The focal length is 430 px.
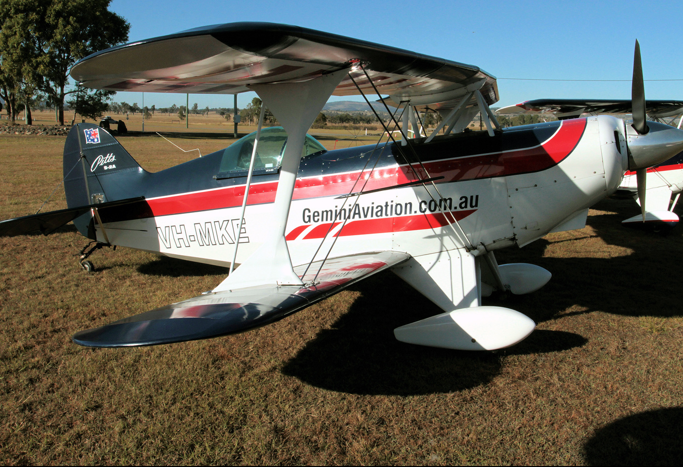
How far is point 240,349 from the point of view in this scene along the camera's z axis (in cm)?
405

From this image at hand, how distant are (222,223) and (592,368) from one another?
3.92 meters

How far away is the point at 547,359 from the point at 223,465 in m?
2.81

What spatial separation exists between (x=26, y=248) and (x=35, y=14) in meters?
36.8

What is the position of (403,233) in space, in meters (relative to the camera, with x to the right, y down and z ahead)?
(0.61, 0.00, 4.31)

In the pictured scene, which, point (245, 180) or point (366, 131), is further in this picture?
point (366, 131)

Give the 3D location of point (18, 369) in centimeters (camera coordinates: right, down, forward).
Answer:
(-268, 113, 362)

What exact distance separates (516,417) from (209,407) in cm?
222

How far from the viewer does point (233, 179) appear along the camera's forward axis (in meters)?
4.88

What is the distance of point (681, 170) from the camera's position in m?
9.13

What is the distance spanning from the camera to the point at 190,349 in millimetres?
4022

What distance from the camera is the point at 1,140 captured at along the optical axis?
86.2 feet

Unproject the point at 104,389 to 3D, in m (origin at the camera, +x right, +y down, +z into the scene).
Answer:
(-1.83, 1.21, 3.38)

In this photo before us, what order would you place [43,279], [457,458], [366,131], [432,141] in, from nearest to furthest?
[457,458] → [432,141] → [43,279] → [366,131]

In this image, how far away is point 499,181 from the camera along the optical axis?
4.10 m

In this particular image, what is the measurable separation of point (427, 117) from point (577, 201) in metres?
2.52

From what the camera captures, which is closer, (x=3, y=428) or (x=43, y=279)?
(x=3, y=428)

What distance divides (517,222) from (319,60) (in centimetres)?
248

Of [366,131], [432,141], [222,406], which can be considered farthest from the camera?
[366,131]

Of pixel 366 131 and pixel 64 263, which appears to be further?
pixel 366 131

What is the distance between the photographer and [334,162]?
4.56m

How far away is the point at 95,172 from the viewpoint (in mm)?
6095

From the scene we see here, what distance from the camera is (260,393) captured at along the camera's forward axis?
3375mm
